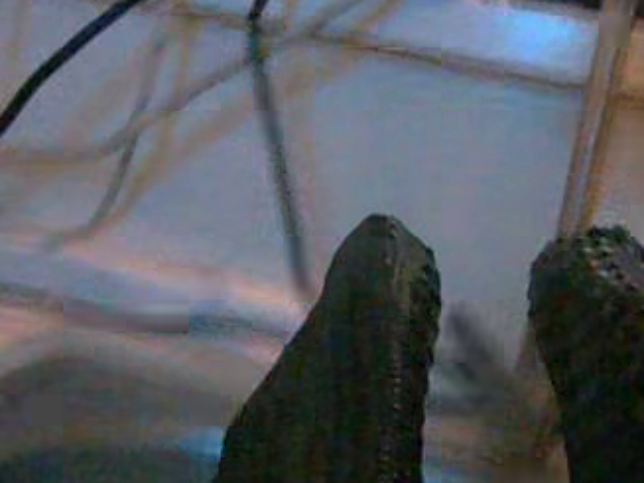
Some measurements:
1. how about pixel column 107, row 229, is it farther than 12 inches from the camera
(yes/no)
Yes
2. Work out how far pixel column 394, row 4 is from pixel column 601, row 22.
4 inches
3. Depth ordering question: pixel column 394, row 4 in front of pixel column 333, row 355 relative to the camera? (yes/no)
No
